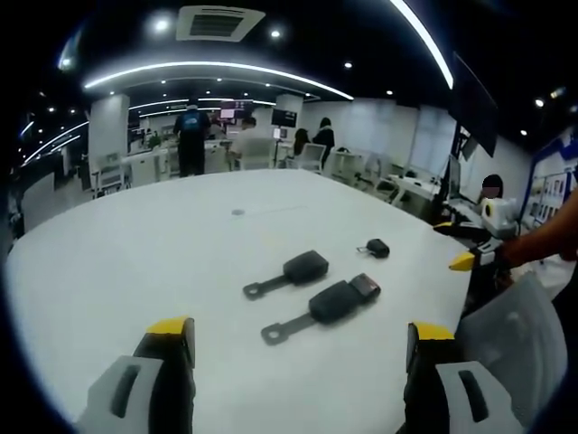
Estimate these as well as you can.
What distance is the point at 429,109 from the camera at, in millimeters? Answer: The point at 429,109 has a depth from the camera of 3097 mm.
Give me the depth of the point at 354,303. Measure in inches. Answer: Relative to the camera, the point at 354,303 sits at a depth of 10.6 in.
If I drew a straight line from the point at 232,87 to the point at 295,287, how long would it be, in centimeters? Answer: The distance of the point at 232,87 from the point at 295,287 is about 592.9 cm.
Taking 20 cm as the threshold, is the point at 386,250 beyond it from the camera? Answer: Yes
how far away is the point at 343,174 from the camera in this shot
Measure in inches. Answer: The point at 343,174 appears at a camera distance of 159.4 in.
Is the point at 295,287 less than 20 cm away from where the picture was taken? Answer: No
